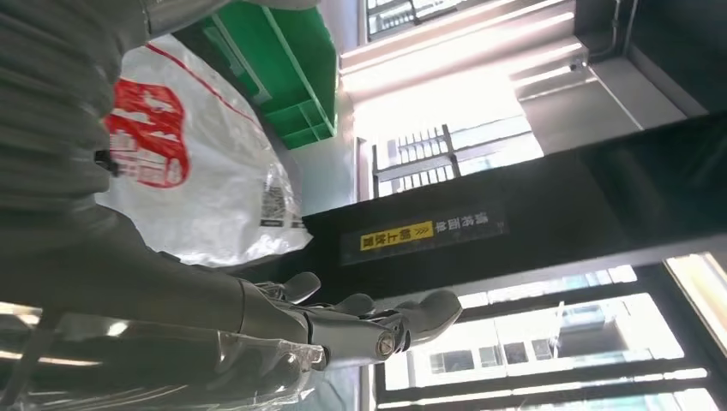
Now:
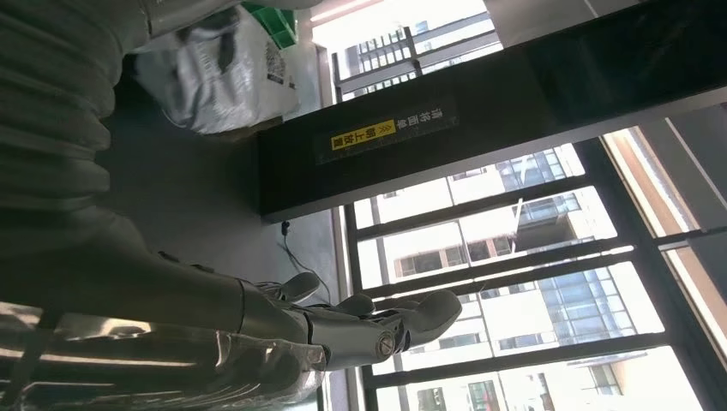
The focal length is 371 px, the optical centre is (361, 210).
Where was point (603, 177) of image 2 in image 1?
[660, 287]
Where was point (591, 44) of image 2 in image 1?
[653, 155]
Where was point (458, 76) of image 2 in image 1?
[504, 180]
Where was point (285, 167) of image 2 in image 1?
[311, 264]
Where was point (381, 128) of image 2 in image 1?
[417, 230]
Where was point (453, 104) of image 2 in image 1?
[500, 208]
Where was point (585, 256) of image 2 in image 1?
[644, 377]
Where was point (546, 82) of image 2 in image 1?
[604, 192]
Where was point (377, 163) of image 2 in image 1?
[411, 268]
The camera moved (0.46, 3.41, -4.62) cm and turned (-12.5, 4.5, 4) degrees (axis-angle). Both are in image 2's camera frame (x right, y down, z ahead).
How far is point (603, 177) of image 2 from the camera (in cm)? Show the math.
Same point in image 1: (660, 287)
Lens distortion: small
Corrected for the turn = (660, 287) rotated by (12.5, -4.5, -4) degrees = (612, 185)
Disparity in x = 612 - 603 = 9 px, too small to triangulate
Estimated depth ≈ 163.8 cm
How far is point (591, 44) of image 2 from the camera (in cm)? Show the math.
Same point in image 1: (653, 155)
Lens distortion: small
Corrected for the turn = (653, 155) rotated by (12.5, -4.5, -4) degrees = (617, 54)
Disparity in x = 617 - 591 = 26 px
Pixels from centre = 617 - 361 = 256 px
Depth = (focal length * move right - pixels from centre * move ahead) / disparity = (371 * 0.46 - 256 * (-4.62)) / 26 = (170.66 - (-1182.72)) / 26 = 1353.38 / 26 = 52.1 cm
